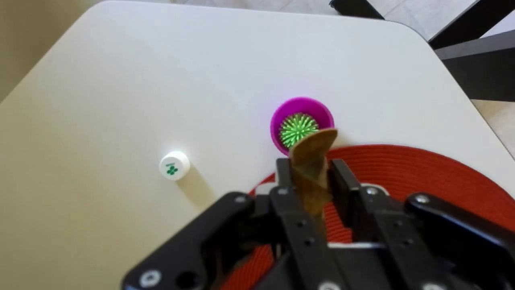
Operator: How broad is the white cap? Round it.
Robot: 3 cm
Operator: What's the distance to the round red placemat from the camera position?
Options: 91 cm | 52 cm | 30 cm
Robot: 30 cm
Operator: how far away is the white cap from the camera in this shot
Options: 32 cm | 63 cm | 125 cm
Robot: 32 cm
